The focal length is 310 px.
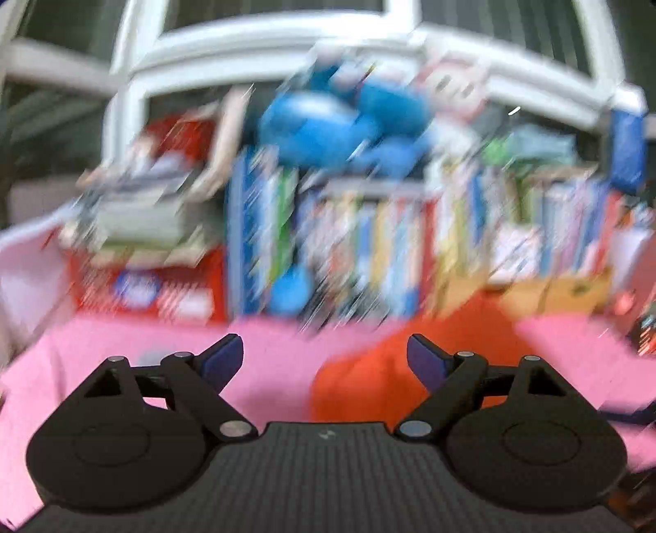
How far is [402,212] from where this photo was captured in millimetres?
510

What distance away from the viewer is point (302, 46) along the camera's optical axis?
0.54m

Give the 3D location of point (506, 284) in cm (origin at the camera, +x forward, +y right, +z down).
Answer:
(49.8, 33.3, 3.6)

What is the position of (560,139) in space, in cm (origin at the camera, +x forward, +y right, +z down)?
(52.2, 55.3, -29.7)

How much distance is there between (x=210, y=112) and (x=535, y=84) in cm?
76.3

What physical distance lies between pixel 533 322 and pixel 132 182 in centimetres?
76.2

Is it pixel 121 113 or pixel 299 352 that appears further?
pixel 121 113

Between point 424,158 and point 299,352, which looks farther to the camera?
point 424,158

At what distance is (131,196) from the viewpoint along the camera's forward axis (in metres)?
0.41

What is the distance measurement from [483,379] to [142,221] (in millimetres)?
472

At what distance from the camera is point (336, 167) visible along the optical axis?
0.49m

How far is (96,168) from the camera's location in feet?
1.82

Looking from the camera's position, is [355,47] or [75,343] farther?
[355,47]

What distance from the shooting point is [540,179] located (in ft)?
1.63

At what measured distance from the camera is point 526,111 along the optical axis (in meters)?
0.58

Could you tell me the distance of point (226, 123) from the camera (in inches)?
16.61

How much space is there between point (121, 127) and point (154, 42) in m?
0.24

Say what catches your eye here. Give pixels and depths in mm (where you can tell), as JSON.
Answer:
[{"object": "jacket", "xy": [369, 369]}, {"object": "cloth", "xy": [267, 369], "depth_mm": 388}]
